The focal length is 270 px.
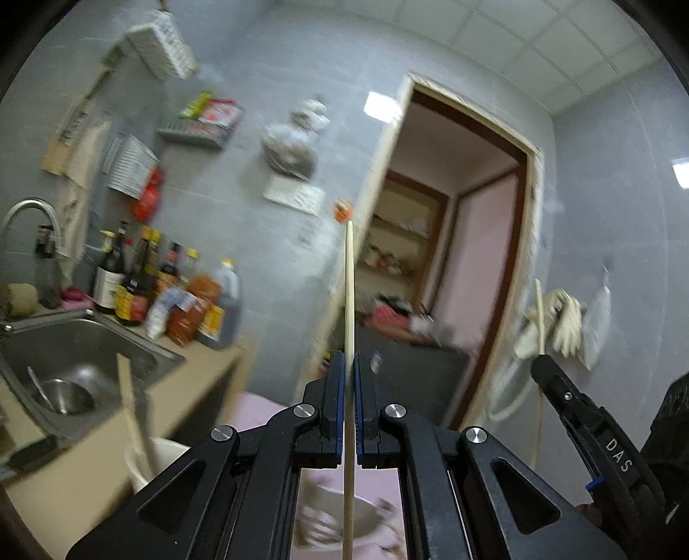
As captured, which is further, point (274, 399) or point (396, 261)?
point (396, 261)

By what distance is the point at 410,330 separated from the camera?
159.0cm

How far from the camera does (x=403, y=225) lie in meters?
2.174

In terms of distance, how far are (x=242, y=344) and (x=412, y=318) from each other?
1144 mm

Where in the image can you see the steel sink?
[26, 345]

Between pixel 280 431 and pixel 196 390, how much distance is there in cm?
47.7

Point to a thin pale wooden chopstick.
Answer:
(350, 293)

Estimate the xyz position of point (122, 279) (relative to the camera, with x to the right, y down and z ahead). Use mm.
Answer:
(-601, -31, 524)

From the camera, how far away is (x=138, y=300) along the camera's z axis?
53.8cm

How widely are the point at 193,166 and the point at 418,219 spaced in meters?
1.914

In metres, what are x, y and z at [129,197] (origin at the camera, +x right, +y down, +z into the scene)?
(-0.685, -0.296, 0.589)

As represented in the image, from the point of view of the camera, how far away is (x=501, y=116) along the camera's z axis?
880 mm

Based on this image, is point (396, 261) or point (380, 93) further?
point (396, 261)

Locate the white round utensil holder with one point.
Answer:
[172, 452]

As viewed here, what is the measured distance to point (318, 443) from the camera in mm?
70

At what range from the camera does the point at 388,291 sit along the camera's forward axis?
87.90 inches

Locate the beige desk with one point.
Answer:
[86,465]

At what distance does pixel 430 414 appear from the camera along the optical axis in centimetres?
129.4

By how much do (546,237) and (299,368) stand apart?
115.7 cm

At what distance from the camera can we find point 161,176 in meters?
0.706

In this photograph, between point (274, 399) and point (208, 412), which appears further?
point (274, 399)
